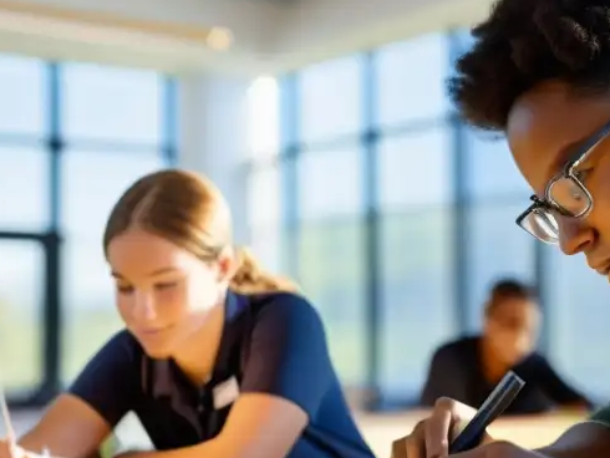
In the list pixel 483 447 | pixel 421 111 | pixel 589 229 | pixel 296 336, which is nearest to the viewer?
pixel 483 447

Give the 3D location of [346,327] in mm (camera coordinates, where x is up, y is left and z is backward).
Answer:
(-798, -336, -10179)

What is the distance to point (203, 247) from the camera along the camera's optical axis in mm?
2083

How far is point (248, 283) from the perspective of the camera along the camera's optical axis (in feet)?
7.57

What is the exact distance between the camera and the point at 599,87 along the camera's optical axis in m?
1.05

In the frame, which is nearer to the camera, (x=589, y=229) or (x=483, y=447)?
(x=483, y=447)

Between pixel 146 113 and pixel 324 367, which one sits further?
pixel 146 113

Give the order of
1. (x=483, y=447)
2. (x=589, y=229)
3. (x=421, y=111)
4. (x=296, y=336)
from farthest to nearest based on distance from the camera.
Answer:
(x=421, y=111), (x=296, y=336), (x=589, y=229), (x=483, y=447)

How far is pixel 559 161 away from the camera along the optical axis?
3.49 feet

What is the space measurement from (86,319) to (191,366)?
8159 millimetres

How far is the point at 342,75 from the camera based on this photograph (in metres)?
10.4

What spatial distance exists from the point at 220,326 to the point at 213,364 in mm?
64

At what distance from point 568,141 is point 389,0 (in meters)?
8.17

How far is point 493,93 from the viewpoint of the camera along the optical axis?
44.0 inches

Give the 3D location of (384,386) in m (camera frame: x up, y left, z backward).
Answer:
(-1.24, -0.62, -9.88)

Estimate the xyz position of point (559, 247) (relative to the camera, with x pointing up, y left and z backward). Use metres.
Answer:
(-0.02, -0.23, -1.14)

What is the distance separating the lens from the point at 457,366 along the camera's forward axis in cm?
479

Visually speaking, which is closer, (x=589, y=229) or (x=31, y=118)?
(x=589, y=229)

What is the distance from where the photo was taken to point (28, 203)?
10122 millimetres

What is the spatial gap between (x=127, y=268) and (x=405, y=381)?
787 centimetres

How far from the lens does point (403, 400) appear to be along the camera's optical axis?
379 inches

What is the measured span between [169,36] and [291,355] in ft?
21.4

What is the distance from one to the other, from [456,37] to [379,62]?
3.25 ft
